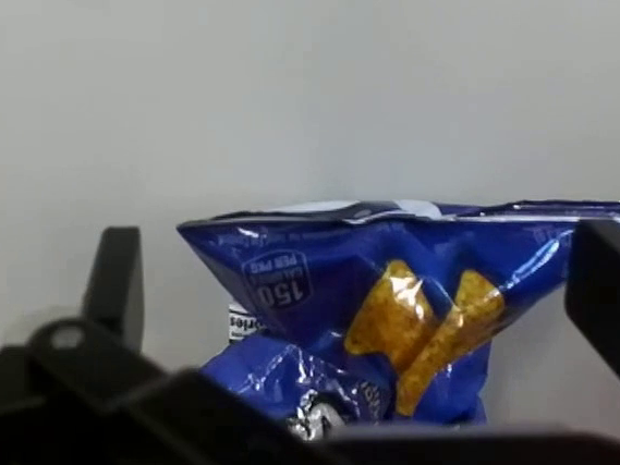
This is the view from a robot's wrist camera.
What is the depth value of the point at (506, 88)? 271 mm or so.
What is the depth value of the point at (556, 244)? 255 mm or so.
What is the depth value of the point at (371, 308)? 248 mm or so.
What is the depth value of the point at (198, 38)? 251 mm or so.
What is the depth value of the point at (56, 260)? 275 mm or so.
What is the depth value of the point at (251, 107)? 262 mm or so.
